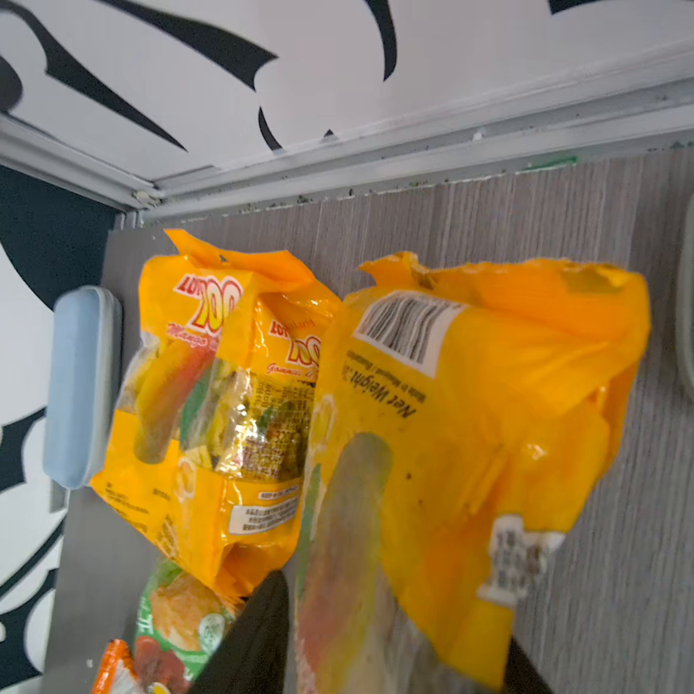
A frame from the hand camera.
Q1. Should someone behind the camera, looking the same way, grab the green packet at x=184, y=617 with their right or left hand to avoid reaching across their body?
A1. left

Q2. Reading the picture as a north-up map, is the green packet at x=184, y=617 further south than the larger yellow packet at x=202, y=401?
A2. yes

